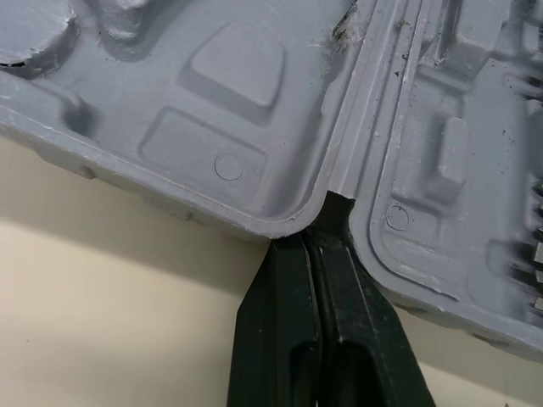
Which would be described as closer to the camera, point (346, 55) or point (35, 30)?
point (35, 30)

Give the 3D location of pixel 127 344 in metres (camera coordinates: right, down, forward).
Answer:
(-0.038, 0.037, 0.088)

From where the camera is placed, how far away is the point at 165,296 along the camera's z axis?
0.305 feet

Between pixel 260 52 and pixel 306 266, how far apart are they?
7.2 cm

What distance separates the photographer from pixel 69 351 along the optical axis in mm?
85

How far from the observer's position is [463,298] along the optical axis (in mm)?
80

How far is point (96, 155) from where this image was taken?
6.5 centimetres

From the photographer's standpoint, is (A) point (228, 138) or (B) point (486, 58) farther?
(B) point (486, 58)

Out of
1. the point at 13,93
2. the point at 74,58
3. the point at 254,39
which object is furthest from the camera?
the point at 254,39

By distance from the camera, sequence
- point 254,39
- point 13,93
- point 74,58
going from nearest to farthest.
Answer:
point 13,93
point 74,58
point 254,39

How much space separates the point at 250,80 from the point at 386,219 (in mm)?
57

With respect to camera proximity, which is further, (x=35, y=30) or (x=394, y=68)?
(x=394, y=68)

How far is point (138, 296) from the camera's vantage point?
0.302ft

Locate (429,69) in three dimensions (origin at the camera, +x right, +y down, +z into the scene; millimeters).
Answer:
(55, -48, 117)

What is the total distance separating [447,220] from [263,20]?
0.286 feet

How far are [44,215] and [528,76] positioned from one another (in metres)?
0.177

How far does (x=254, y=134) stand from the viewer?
9.8 centimetres

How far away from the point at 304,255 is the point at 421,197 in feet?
0.156

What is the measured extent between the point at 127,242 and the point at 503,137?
0.131 metres

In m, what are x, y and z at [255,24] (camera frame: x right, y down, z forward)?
(-0.006, -0.059, 0.109)

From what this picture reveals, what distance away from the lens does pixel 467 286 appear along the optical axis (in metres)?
0.087

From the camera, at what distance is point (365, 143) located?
3.47 inches

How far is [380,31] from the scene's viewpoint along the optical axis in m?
0.103
